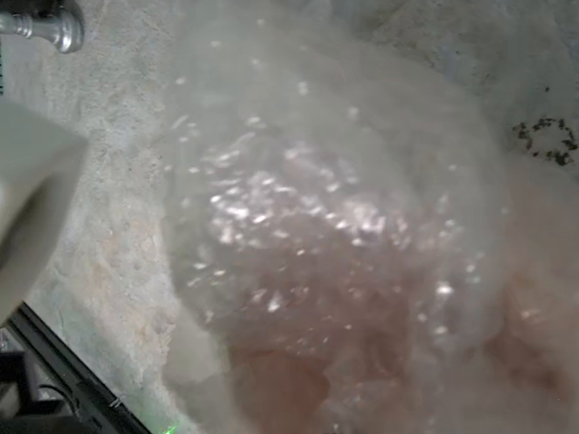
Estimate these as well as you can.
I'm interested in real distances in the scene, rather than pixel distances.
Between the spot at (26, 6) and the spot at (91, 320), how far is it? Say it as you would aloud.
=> Two hundred thirty-two millimetres
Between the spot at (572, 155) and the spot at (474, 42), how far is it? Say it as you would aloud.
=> Fifty-two millimetres
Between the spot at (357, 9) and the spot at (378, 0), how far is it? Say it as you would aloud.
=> Ten millimetres
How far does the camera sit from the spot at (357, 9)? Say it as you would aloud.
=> One hundred eighty-six millimetres
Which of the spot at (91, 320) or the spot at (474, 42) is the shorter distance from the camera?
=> The spot at (474, 42)
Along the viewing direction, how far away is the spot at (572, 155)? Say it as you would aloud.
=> One hundred forty-six millimetres
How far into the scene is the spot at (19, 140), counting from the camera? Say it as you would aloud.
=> Sixty-eight millimetres
